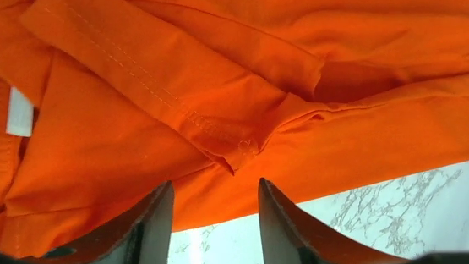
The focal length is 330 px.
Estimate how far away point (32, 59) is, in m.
0.165
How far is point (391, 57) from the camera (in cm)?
25.7
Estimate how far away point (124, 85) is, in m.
0.175
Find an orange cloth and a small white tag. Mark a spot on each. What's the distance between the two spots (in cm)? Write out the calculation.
Orange cloth: at (315, 68), depth ≈ 22.8 cm
Small white tag: at (20, 107), depth ≈ 17.5 cm
Gap in the image plane ≈ 17.5 cm
Depth gap = 22.8 - 17.5 = 5.3 cm
Straight-line distance = √(gap in the image plane² + depth gap²) = √(17.5² + 5.3²) = 18.3 cm
